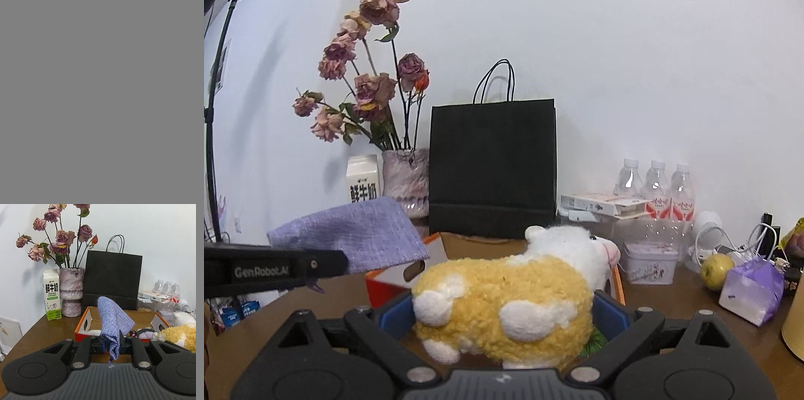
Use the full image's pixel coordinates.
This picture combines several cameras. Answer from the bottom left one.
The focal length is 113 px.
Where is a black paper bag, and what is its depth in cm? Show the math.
Position in the image: (112, 279)
Edge pixels: (83, 278), (138, 285)
Span in the image = sqrt((138 - 83)^2 + (285 - 278)^2) = 55 px
Actual span: about 25.1 cm
Depth = focal length * actual span / span in the image = 113 * 25.1 / 55 = 51.6 cm
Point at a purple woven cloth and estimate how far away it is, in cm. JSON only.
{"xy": [112, 323], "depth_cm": 12.0}
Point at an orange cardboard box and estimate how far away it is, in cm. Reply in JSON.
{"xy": [82, 324], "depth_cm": 36.2}
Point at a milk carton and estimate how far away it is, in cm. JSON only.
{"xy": [52, 296], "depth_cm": 45.1}
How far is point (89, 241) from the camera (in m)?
0.53
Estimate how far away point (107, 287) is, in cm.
50.3
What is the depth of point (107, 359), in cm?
29.9
